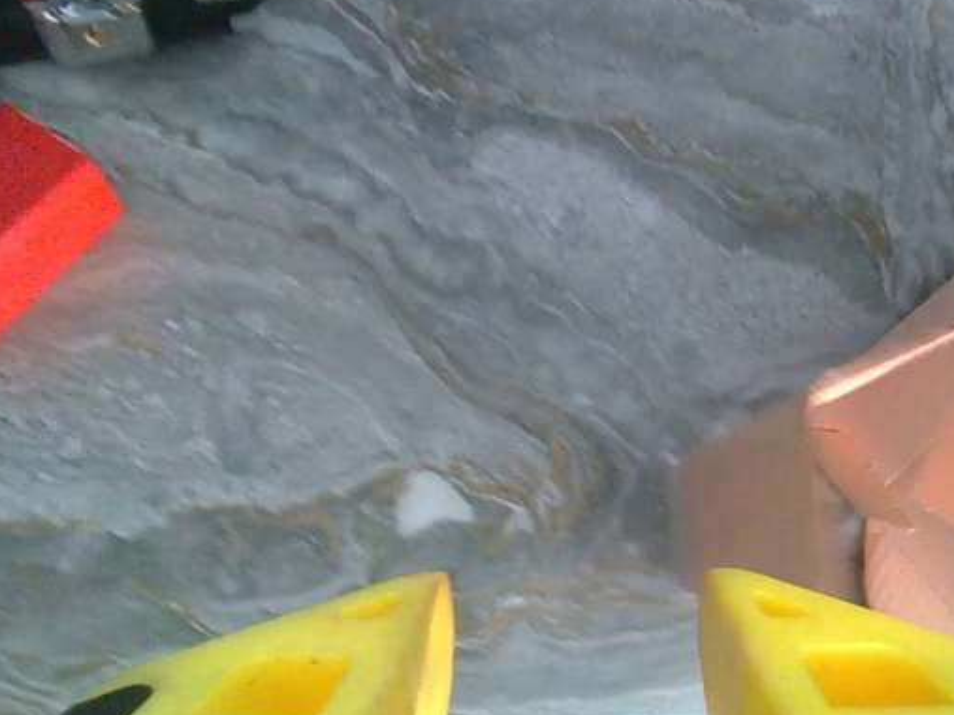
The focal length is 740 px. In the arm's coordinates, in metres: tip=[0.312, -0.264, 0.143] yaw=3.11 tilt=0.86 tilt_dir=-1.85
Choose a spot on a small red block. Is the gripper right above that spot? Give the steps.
Small red block: at (17, 221)
Going straight down, the gripper lands at: (449, 621)
Error right in the image ≈ -0.118 m
Error up in the image ≈ 0.093 m
Image right, in the arm's axes = (cos(yaw), sin(yaw)) = (cos(3.11), sin(3.11)) = (-1.000, 0.032)
Image up, in the arm's axes = (-sin(yaw), cos(yaw)) = (-0.032, -1.000)
Move = error right * image right + error up * image up = -0.118 * (-1.000, 0.032) + 0.093 * (-0.032, -1.000) = (0.115, -0.097) m
New position = tip + move = (0.312, -0.264) + (0.115, -0.097) = (0.427, -0.361) m
Distance to move = sqrt(0.115^2 + (-0.097)^2) = 0.150 m
Lined up (within 0.02 m)? 0.150 >= 0.02, so no
